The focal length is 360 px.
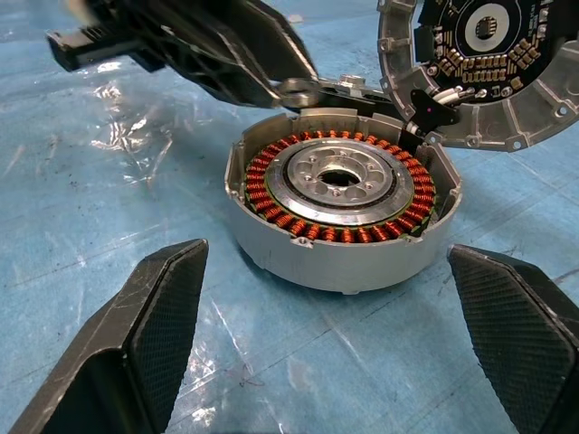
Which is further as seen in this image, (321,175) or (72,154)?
(72,154)

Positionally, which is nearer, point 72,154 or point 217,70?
point 217,70

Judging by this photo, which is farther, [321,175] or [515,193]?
[515,193]

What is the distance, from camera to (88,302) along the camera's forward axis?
136 mm

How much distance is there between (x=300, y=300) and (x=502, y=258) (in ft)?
0.240

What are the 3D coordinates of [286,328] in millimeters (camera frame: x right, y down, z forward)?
(0, 40, 128)

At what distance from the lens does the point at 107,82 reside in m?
0.287

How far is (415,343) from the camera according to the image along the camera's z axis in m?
0.123

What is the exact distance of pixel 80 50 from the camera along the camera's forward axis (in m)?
0.134

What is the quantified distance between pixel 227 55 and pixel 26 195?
0.454 feet

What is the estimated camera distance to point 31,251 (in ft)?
0.509

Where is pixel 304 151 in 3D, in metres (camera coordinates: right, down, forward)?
(0.008, -0.029, 0.153)

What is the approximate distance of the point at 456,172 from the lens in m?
0.135

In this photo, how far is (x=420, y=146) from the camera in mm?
156

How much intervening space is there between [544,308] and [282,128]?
128mm

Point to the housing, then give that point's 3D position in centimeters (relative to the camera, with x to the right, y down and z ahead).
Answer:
(339,194), at (2.0, -0.9, 13.4)

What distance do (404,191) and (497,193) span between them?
0.079 m

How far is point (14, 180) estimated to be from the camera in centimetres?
19.4
